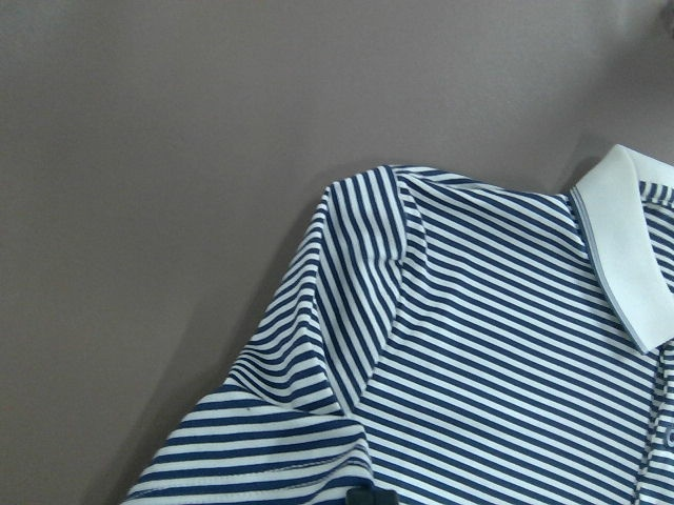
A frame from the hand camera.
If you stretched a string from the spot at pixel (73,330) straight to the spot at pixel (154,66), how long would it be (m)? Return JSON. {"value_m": 0.134}
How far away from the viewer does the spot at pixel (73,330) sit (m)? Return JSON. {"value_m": 0.222}
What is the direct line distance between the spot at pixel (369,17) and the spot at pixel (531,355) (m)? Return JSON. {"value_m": 0.206}
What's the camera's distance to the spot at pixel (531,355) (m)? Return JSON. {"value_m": 0.264}
